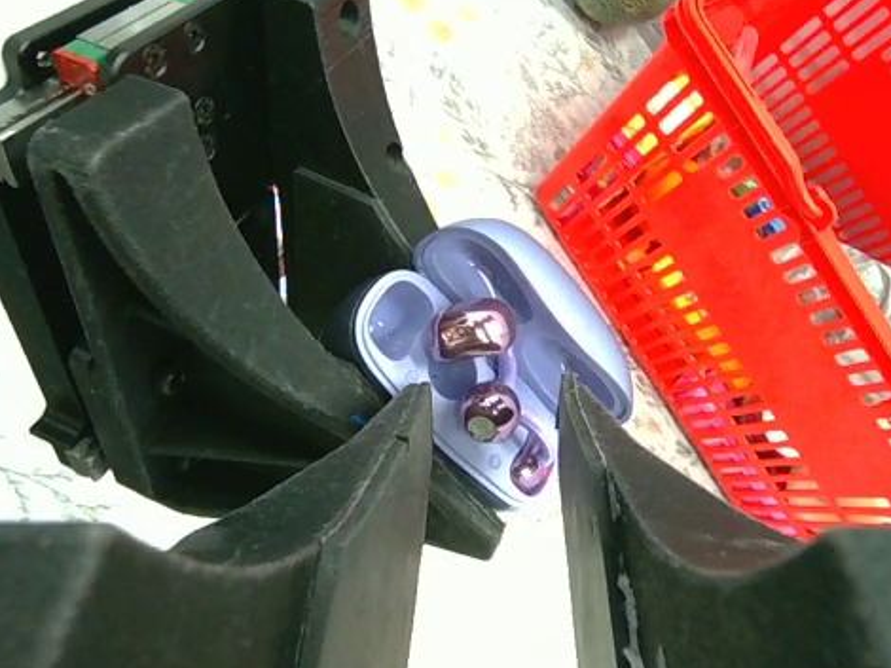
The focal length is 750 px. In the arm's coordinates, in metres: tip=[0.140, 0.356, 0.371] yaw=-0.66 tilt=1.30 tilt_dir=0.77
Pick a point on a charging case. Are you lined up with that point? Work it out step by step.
Charging case: at (482, 257)
Going straight down, the gripper lands at: (488, 400)
Offset right in the image ≈ -0.005 m
Offset up in the image ≈ 0.029 m
Image right, in the arm's axes = (cos(yaw), sin(yaw)) = (cos(-0.66), sin(-0.66)) = (0.790, -0.613)
Image up, in the arm's axes = (-sin(yaw), cos(yaw)) = (0.613, 0.790)
Move = offset right × image right + offset up × image up = -0.005 × (0.790, -0.613) + 0.029 × (0.613, 0.790) = (0.014, 0.026) m
Goal = tip + move = (0.140, 0.356) + (0.014, 0.026) = (0.154, 0.382) m
Length of the move = √(0.014² + 0.026²) = 0.030 m
Lined up (within 0.02 m)? 0.030 ≥ 0.02, so no
